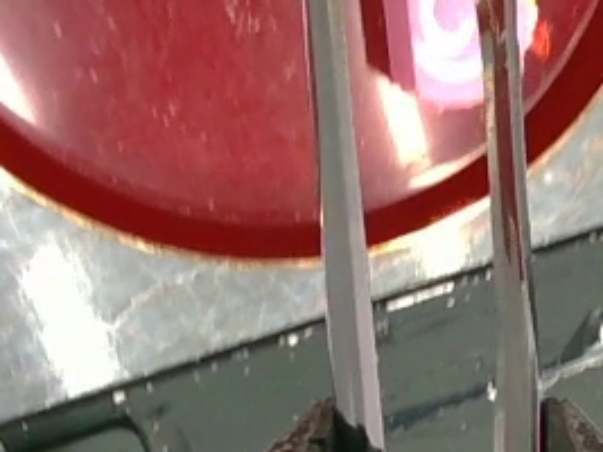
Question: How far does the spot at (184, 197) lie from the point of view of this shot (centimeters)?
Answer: About 36.0 cm.

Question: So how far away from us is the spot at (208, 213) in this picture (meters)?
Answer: Roughly 0.363 m.

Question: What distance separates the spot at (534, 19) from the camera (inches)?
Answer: That's 14.2 in.

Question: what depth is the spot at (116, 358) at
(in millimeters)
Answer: About 379 mm from the camera.

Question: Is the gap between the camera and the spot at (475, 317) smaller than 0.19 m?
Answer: nope

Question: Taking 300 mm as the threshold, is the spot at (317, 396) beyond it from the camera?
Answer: yep

